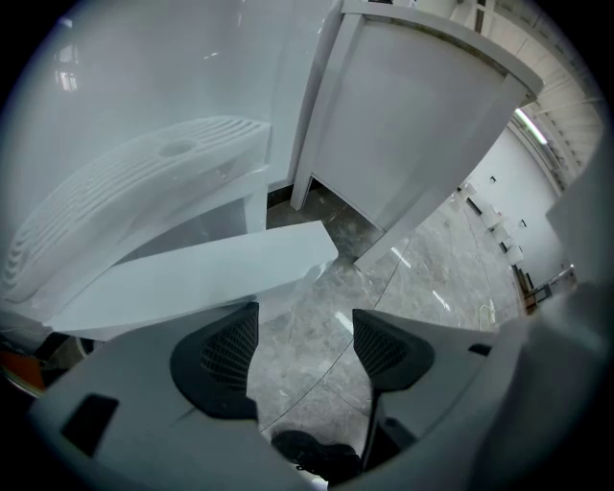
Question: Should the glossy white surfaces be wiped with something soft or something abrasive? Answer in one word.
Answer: Soft

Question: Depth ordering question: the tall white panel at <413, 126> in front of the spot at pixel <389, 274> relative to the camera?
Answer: yes

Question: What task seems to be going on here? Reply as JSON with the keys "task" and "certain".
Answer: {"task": "moving an open gripper near a white fixture with a ridged ledge, perhaps to handle part of it", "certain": false}

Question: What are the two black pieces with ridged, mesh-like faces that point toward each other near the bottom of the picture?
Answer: They are the gripper's two finger tips.

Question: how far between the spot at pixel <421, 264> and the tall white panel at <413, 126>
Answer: roughly 76.6 cm

